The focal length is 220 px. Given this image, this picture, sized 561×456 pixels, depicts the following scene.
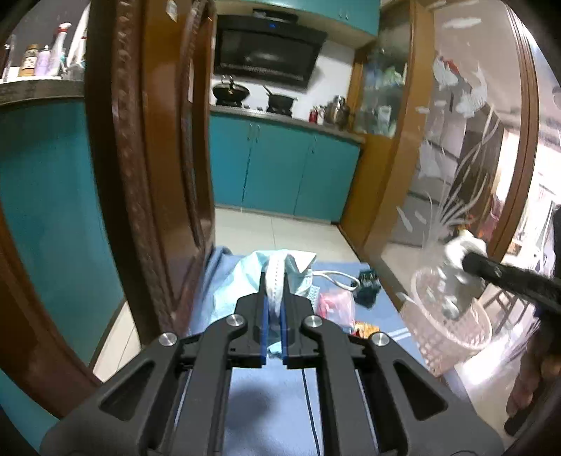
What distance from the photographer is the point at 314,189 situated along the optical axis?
5.409ft

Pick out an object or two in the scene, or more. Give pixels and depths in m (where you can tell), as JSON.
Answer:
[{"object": "crumpled light-blue face mask", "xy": [277, 277]}, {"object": "red snack packet", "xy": [365, 328], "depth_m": 0.297}, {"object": "pink bag", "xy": [335, 307], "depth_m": 0.300}]

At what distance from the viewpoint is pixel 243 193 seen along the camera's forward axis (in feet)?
5.318

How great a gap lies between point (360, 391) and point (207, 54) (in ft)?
1.384

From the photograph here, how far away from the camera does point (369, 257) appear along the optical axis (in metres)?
1.308

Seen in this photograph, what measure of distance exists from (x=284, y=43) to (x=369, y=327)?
1.940 m

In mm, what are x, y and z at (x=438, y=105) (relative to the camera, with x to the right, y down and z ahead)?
(850, -617, 719)

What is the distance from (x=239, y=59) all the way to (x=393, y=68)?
4.169ft

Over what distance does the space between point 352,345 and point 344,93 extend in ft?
7.400

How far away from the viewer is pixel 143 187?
144 mm

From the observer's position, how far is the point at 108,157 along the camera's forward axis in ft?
0.339

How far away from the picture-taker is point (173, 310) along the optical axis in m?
0.193

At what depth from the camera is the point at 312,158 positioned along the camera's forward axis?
1536mm

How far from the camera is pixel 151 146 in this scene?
0.501 feet

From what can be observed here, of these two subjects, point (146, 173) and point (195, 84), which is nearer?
point (146, 173)

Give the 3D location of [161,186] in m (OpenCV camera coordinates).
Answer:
(-0.104, -0.037, 0.181)

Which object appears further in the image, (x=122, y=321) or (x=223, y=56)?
(x=223, y=56)

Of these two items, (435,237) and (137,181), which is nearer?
(137,181)
